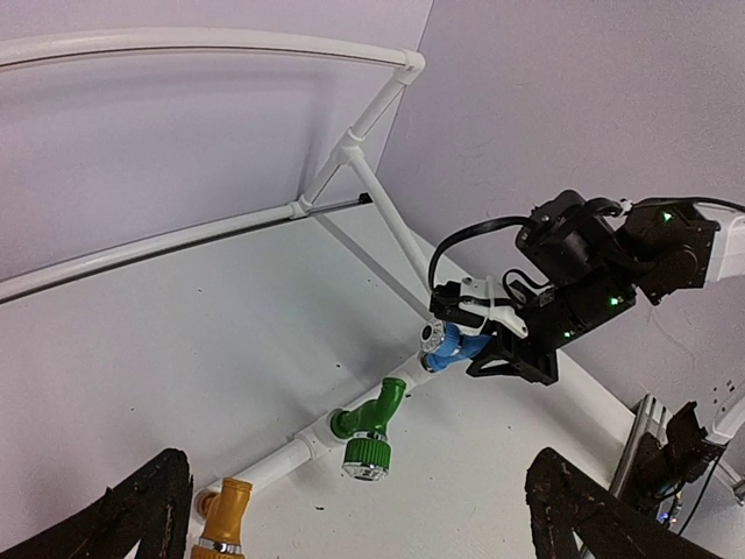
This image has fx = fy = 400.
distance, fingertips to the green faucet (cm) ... 23.2
